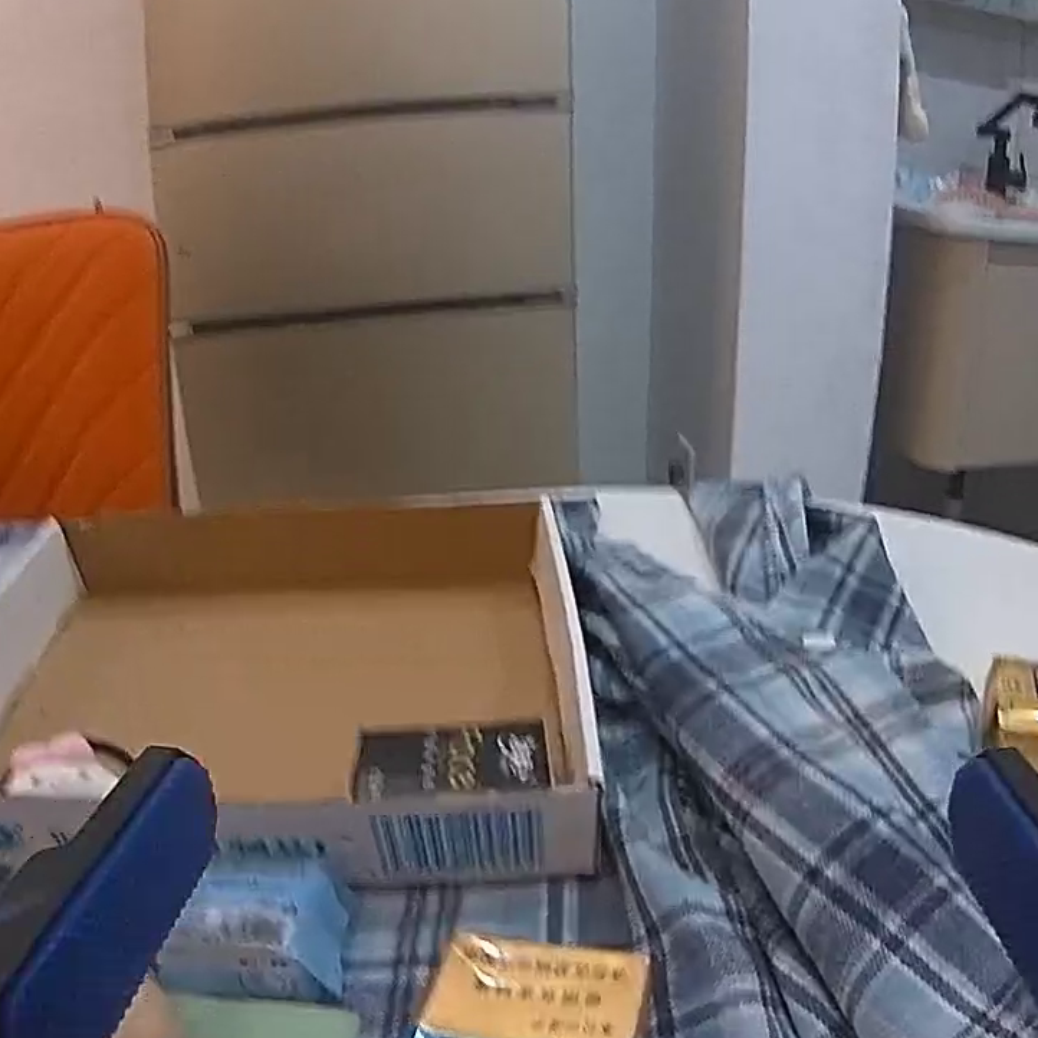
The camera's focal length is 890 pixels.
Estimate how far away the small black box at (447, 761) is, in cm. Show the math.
Real size ≈ 6.4 cm
Edge pixels: (352, 766), (550, 756)
Apparent size = sqrt((550 - 352)^2 + (766 - 756)^2) = 198 px
Distance = focal length * real size / apparent size = 890 * 6.4 / 198 = 28.8 cm
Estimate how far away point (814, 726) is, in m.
0.277
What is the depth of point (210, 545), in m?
0.388
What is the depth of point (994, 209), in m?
1.378
